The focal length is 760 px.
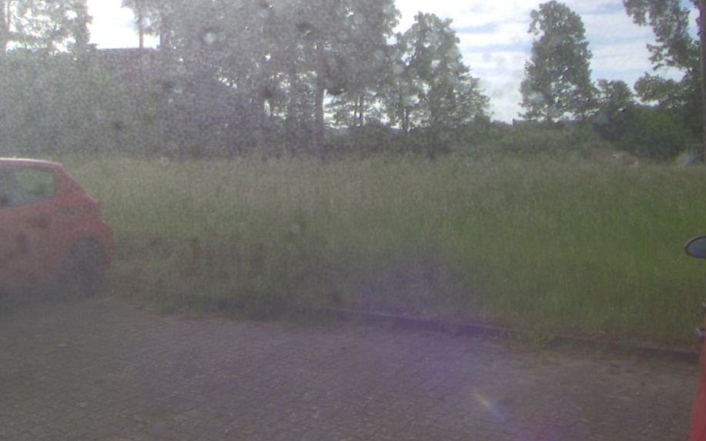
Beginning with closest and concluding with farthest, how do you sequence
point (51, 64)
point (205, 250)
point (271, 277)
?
point (271, 277)
point (205, 250)
point (51, 64)

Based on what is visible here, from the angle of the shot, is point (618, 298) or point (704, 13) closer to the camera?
point (618, 298)

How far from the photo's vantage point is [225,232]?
9.01 m

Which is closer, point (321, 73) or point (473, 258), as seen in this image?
point (473, 258)

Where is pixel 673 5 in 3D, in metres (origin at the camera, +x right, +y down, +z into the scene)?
(17.53, -11.48, 43.04)

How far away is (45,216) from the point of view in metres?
7.42

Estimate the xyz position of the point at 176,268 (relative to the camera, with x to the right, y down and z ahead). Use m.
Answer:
(-1.95, 0.51, 8.24)

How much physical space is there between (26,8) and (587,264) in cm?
7226

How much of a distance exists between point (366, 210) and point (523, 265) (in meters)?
1.64

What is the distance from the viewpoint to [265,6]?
51.1 metres

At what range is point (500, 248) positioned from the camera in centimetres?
800

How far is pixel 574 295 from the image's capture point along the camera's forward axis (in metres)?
6.75

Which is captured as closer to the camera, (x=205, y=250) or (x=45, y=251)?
(x=45, y=251)

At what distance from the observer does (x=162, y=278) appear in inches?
319

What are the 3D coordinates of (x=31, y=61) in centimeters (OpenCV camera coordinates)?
(-3207, -1519, 7168)

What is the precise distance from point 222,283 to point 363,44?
44874 mm

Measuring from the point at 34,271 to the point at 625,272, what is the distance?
5.50 meters

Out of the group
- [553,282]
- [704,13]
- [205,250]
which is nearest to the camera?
[553,282]

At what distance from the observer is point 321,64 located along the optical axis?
52.2 metres

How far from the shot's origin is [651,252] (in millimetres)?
7356

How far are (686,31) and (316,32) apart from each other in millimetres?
22784

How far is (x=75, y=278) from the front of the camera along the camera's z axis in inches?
310

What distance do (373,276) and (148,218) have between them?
13.6 feet
